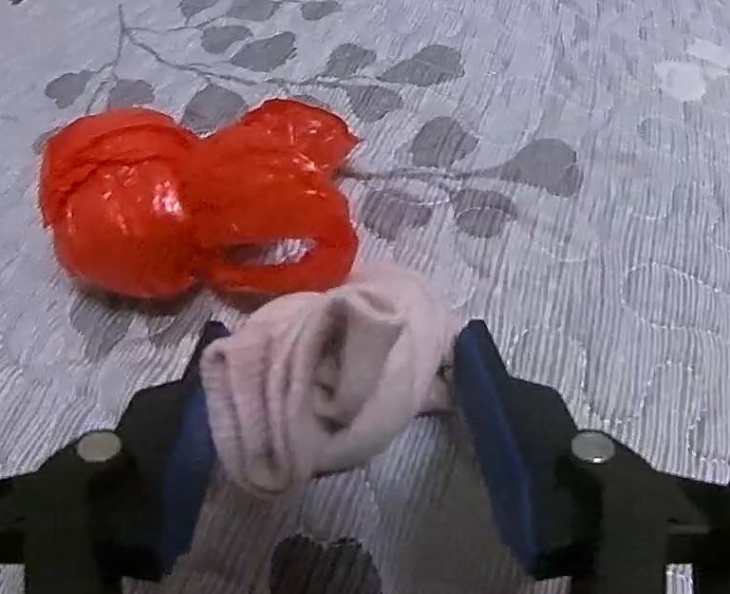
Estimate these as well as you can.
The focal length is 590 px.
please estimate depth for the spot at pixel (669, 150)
17.0 cm
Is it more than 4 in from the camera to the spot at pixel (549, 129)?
yes
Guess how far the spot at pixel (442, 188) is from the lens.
17.0 cm
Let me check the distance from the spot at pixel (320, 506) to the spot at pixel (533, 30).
19.0 cm
